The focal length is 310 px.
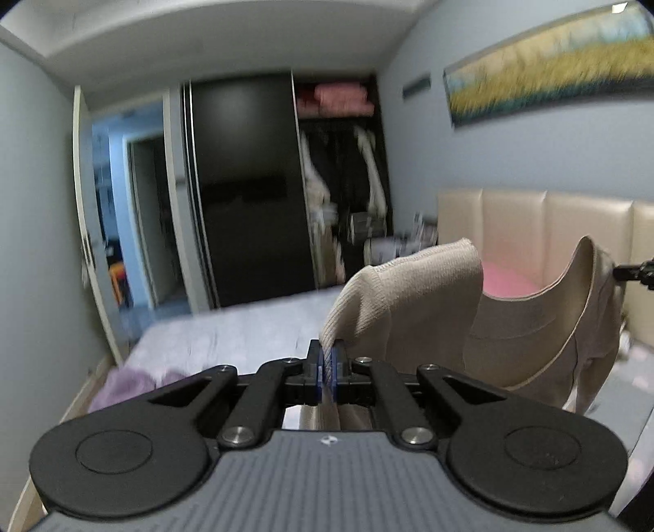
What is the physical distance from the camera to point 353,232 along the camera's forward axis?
2.915 m

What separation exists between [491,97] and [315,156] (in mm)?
1714

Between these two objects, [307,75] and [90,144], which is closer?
[90,144]

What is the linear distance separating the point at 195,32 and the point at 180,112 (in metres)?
0.757

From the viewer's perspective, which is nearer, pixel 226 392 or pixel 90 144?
pixel 226 392

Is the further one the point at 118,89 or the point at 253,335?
the point at 118,89

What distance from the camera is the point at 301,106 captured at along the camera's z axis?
2511 millimetres

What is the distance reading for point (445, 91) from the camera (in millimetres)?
1698

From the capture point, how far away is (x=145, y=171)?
3.269 meters

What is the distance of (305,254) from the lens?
106.65 inches

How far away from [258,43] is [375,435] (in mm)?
2669

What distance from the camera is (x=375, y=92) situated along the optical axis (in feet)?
8.590

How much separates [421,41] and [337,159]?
4.456 ft

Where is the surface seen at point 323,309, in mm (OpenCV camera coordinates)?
(-29, 177, 1576)

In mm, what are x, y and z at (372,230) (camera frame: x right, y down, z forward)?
(427, -439, 2941)

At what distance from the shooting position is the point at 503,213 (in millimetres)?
1435

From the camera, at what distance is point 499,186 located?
1514mm

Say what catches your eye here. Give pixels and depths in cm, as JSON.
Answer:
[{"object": "pale blue sheet", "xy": [245, 332], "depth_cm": 138.6}, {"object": "purple garment", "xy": [127, 385], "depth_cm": 64.0}]
